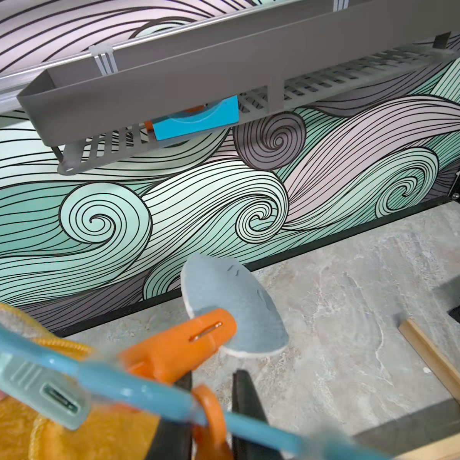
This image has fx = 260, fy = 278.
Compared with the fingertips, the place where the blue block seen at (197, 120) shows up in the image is higher.
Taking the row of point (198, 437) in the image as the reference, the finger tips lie above it.
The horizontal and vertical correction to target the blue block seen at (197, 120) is 1.1 cm to the left and 7.0 cm up.
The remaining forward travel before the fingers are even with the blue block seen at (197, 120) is 18.1 cm.
